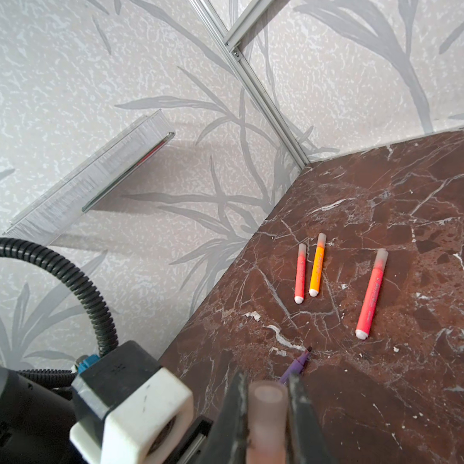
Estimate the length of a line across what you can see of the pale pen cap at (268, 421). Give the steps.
Physical size ~ 1.0 cm
Endpoints: (247, 421), (286, 422)
Size in the image = sqrt((286 - 247)**2 + (422 - 421)**2) = 39 px
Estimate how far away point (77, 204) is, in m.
0.50
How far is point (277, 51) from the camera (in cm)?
66.0
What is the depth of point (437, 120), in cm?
54.0
